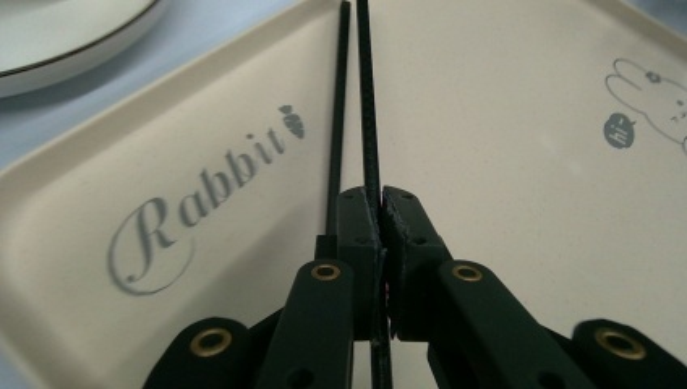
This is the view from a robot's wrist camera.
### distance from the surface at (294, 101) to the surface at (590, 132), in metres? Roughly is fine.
Looks like 0.17 m.

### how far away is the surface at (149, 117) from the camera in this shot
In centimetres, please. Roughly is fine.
Approximately 15 cm.

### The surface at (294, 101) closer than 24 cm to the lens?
Yes.

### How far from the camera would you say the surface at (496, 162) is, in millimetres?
181 mm or so.

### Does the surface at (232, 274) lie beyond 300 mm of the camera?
No.

